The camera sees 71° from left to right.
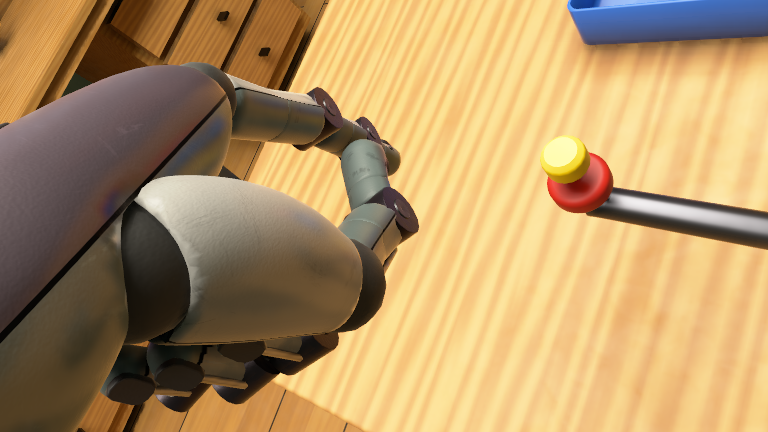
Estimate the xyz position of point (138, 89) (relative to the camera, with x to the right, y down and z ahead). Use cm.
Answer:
(-4.5, -2.3, 9.9)

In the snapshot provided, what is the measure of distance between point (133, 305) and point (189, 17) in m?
1.841

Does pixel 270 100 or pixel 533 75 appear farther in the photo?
pixel 533 75

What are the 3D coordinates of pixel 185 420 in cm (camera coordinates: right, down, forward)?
(-62.5, 64.4, 170.8)

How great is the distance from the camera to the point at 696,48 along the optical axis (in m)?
0.434

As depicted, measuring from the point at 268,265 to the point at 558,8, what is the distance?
0.520 meters

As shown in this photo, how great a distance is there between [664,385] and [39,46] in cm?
171.1

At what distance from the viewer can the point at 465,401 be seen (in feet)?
1.399

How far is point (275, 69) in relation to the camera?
6.595ft

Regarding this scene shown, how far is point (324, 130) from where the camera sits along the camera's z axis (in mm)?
176

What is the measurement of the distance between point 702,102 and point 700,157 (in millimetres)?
47

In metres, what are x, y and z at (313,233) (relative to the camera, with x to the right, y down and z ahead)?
(-0.013, 0.003, 0.102)

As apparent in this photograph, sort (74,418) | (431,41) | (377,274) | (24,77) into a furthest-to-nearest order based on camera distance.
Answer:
(24,77) → (431,41) → (377,274) → (74,418)

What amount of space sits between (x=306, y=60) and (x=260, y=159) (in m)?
0.150

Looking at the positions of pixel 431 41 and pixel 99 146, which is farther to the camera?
pixel 431 41

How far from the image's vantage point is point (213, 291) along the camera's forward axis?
0.084 metres

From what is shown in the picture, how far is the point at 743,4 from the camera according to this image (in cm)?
38.4

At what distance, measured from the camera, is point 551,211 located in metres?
0.449

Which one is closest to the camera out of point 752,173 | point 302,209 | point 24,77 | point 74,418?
point 74,418

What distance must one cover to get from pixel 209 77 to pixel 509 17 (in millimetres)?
500

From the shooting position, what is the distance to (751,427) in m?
0.324

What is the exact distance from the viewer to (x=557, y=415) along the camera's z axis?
1.265 feet
